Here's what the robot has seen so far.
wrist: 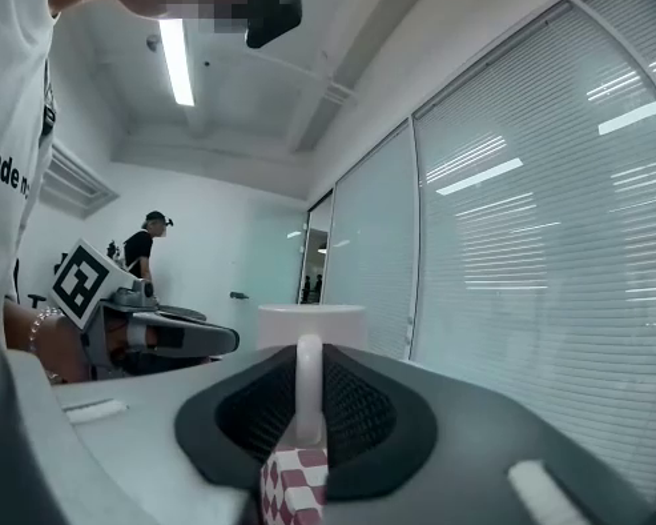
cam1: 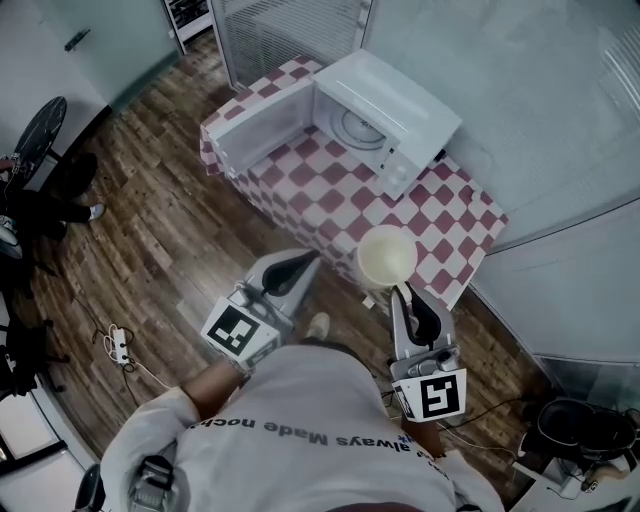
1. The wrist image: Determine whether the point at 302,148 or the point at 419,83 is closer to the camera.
the point at 419,83
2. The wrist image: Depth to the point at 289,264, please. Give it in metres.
~3.02m
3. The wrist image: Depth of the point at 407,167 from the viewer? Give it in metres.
~1.19m
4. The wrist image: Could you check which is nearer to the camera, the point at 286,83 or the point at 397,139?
the point at 397,139
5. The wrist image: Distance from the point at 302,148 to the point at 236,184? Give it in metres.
~1.40m
